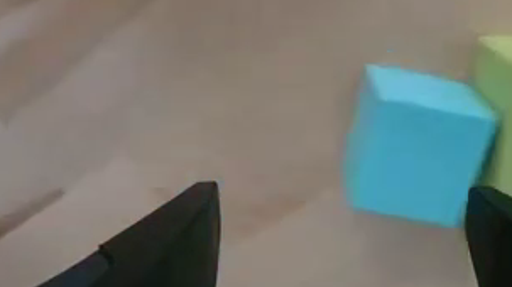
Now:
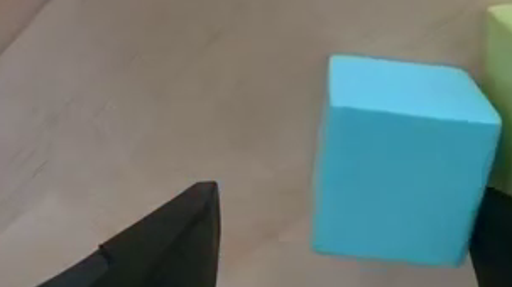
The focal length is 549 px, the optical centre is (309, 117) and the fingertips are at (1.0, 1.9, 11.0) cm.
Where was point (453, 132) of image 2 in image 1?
[459, 124]
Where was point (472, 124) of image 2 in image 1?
[474, 118]
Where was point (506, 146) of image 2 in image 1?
[495, 137]
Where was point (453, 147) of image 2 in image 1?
[457, 136]
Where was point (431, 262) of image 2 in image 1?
[434, 221]
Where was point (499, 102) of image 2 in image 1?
[492, 103]
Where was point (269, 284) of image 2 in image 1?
[300, 235]
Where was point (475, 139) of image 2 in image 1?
[475, 130]
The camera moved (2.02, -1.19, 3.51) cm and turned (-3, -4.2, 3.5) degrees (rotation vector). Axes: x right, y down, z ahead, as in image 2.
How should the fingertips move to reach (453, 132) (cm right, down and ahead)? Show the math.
Match in image 1: (459, 124)
Lens distortion: small
With the camera's turn undone = (459, 124) rotated by (3, 4.2, -3.5) degrees = (503, 84)
Shift in x = 503 − 453 = 50 px
Pixels from centre = 503 − 309 = 194 px
Depth = (focal length × move right − pixels from centre × move ahead) ÷ shift = (549 × 2.02 − 194 × 3.51) ÷ 50 = (1108.98 − 680.94) ÷ 50 = 428.04 ÷ 50 = 8.6 cm
Right of the camera = (x − centre x) × depth ÷ focal length = (453 − 309) × 8.6 ÷ 549 = 2.3 cm
Down from the camera = (y − centre y) × depth ÷ focal length = (132 − 117) × 8.6 ÷ 549 = 0.2 cm
From the fingertips = (right, down, depth) − fingertips = (2.3, 0.2, 8.6) − (1.0, 1.9, 11.0) = (1.3, -1.7, -2.4) cm
If I closed now, would that point be between the fingertips? no
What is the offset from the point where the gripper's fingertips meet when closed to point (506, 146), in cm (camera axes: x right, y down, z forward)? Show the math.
Match in image 1: (495, 137)
Lens distortion: small
With the camera's turn undone = (495, 137) rotated by (3, 4.2, -3.5) degrees = (541, 95)
Shift in y = 95 − 146 = -51 px
Pixels from centre = 95 − 117 = -22 px
Depth = (focal length × move down − pixels from centre × move ahead) ÷ shift = (549 × (-1.19) − (-22) × 3.51) ÷ (-51) = (-653.31 − (-77.22)) ÷ (-51) = -576.09 ÷ (-51) = 11.3 cm
Right of the camera = (x − centre x) × depth ÷ focal length = (506 − 309) × 11.3 ÷ 549 = 4.1 cm
Down from the camera = (y − centre y) × depth ÷ focal length = (146 − 117) × 11.3 ÷ 549 = 0.6 cm
From the fingertips = (right, down, depth) − fingertips = (4.1, 0.6, 11.3) − (1.0, 1.9, 11.0) = (3.1, -1.3, 0.3) cm
If I closed now, would that point be between the fingertips? maybe
